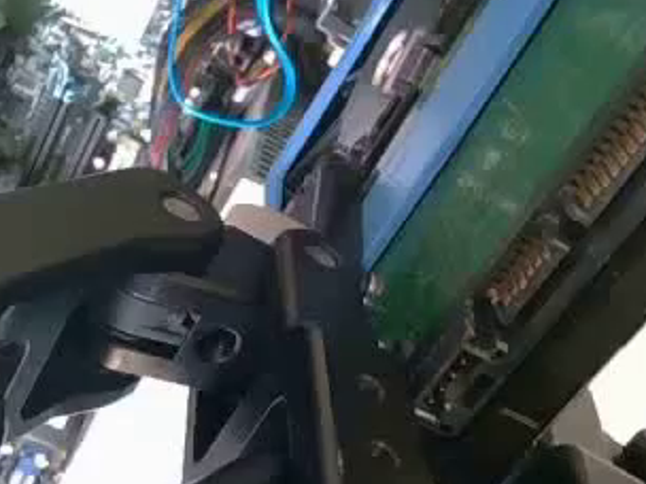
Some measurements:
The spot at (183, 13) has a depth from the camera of 37.0 centimeters.
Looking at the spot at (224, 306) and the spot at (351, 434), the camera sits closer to the spot at (351, 434).
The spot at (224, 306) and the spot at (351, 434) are 3.6 centimeters apart.
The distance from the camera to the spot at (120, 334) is 10.8 centimeters.
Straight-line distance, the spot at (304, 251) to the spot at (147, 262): 2.2 centimeters.
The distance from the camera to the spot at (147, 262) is 10.3 centimeters.
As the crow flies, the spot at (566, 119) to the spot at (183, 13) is 28.6 centimeters.
